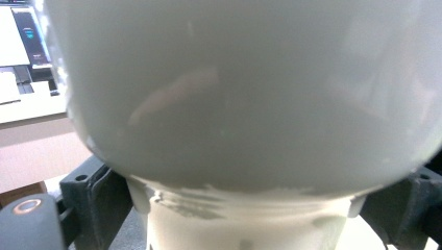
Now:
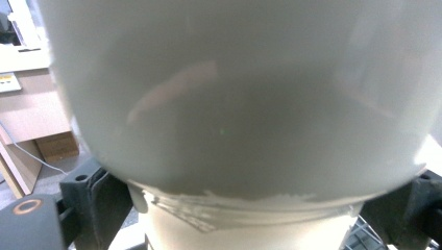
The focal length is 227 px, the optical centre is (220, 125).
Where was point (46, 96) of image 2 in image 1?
[13, 149]
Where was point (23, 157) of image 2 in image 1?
out of view
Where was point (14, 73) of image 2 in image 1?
out of view
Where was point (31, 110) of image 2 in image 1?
out of view
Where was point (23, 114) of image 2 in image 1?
out of view
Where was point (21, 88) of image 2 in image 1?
out of view
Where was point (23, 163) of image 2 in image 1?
out of view
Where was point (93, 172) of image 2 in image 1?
on the gripper
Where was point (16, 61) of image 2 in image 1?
out of view
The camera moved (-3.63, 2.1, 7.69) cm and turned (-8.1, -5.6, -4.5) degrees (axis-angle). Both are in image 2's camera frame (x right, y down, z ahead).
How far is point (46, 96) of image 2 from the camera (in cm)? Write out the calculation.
Match in image 1: (13, 149)
Lens distortion: small
With the camera's turn undone = (13, 149) rotated by (8.1, 5.6, 4.5) degrees = (50, 102)
Parallax in y = 102 - 96 = 6 px, too small to triangulate
Depth ≈ 111.0 cm
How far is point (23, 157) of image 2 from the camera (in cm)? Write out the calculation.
Match in image 1: out of view, so can't triangulate
Depth ≈ 125.2 cm
